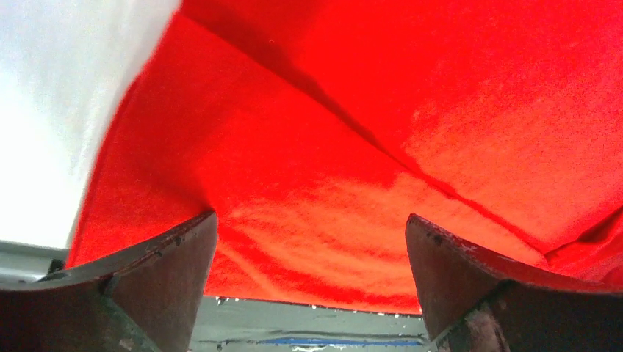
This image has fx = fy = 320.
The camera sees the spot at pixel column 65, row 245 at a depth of 146 mm.
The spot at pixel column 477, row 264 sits 85 mm from the camera.
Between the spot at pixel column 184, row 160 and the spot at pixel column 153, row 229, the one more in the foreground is the spot at pixel column 184, row 160.
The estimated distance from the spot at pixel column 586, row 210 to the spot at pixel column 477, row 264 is 256 mm.
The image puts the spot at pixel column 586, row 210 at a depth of 262 mm.
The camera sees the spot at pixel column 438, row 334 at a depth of 108 mm.
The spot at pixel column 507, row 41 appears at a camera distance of 129 mm.
